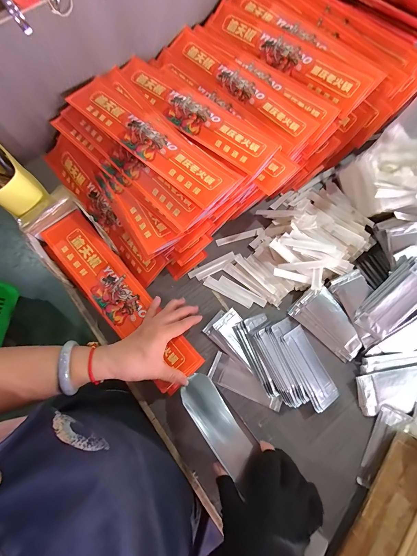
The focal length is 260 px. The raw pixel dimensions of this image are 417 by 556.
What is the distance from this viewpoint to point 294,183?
49.7cm

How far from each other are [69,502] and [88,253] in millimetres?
341

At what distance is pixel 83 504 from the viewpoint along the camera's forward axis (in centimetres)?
20.1

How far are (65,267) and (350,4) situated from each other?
651 millimetres

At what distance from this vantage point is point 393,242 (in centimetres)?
41.3

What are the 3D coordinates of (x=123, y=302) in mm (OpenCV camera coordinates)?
(-137, 39, 423)

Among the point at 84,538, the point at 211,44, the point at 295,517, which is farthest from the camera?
the point at 211,44

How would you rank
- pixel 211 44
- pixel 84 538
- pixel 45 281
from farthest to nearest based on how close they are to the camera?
pixel 45 281, pixel 211 44, pixel 84 538

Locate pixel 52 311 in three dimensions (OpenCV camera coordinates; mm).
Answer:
(-690, 147, 1153)

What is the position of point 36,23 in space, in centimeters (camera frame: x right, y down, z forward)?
(-24.8, -36.7, 37.5)

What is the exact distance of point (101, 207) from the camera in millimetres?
475

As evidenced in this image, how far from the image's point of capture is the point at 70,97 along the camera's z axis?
1.504 feet

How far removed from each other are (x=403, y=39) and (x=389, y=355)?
499 mm

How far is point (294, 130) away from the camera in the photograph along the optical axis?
0.435 meters

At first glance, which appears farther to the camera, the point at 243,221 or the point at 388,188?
the point at 243,221

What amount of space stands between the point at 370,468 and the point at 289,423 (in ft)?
0.433

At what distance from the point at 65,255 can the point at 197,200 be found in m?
0.248

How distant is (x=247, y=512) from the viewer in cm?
29.3

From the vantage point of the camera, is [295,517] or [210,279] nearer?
[295,517]

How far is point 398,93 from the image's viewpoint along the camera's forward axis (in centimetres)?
42.0

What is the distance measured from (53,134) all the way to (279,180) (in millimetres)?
450

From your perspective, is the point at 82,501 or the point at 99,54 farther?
the point at 99,54

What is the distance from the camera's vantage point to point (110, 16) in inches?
17.03
